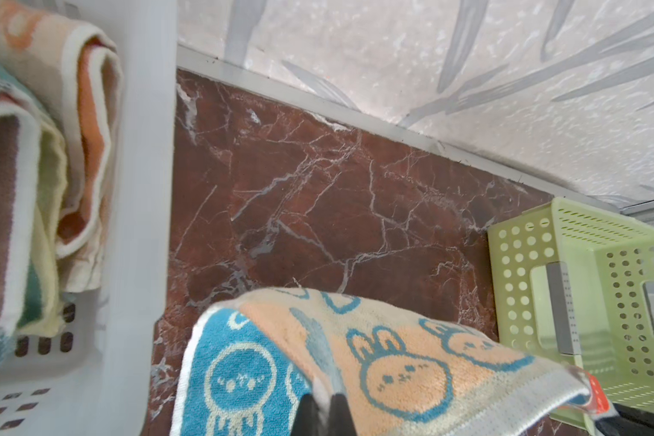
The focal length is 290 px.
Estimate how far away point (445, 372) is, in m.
0.154
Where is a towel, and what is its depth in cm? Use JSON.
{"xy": [444, 393], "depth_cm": 14.5}
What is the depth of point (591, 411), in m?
0.162
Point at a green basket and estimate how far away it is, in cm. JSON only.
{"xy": [580, 262], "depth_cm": 44.8}
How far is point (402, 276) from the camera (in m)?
0.294
